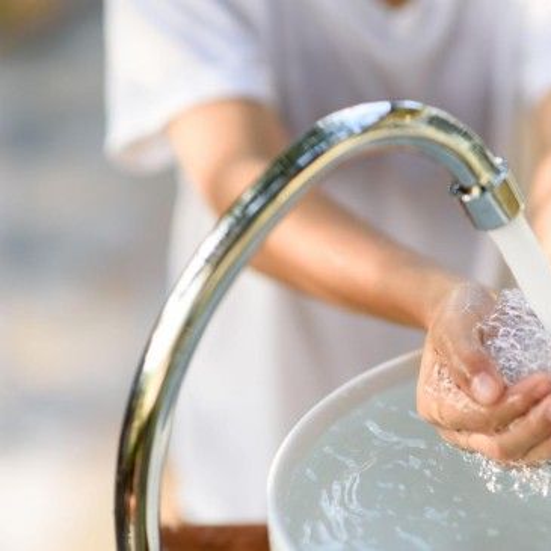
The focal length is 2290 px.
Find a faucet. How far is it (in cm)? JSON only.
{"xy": [236, 252], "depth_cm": 112.5}
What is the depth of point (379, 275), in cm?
156.5
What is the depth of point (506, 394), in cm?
126.8
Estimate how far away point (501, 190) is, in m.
1.19
